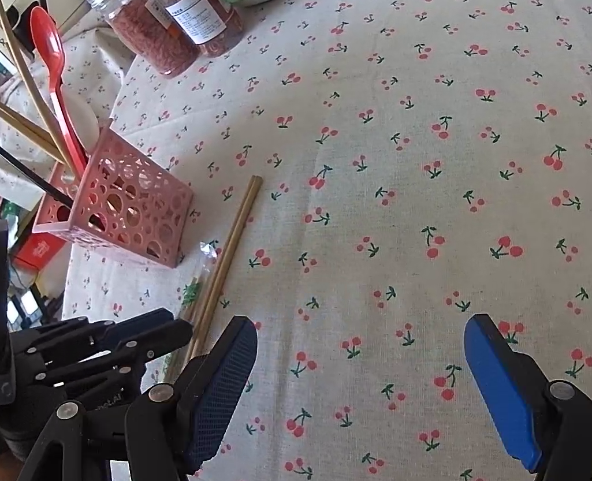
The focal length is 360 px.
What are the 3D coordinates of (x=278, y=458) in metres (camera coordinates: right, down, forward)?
(-0.016, 0.130, 0.185)

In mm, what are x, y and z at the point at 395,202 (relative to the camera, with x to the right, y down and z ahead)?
(58, -22, 204)

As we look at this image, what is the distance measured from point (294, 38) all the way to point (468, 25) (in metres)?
0.158

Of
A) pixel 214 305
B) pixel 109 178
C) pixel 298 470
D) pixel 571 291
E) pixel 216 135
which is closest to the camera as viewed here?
pixel 571 291

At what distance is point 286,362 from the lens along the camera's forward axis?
203 mm

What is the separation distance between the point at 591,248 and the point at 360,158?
153 mm

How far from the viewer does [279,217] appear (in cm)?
23.8

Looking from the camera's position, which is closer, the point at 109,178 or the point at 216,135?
the point at 109,178

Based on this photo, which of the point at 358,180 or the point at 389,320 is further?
the point at 358,180

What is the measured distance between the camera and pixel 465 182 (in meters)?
0.188

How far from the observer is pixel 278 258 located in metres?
0.228

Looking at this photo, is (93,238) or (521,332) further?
(93,238)

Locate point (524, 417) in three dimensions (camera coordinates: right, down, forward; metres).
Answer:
(0.049, 0.041, 0.061)

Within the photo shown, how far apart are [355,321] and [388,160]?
10.1cm

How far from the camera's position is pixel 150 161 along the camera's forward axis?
0.801ft

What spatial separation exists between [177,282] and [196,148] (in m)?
0.119

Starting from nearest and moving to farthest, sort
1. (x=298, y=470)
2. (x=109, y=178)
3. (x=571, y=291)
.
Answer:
(x=571, y=291) → (x=298, y=470) → (x=109, y=178)

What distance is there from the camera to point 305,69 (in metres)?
0.276

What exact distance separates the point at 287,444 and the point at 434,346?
0.339 ft

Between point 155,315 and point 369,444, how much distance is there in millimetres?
163

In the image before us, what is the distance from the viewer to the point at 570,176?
157 millimetres

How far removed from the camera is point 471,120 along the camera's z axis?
19.7 centimetres

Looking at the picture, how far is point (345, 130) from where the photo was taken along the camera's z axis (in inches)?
9.38
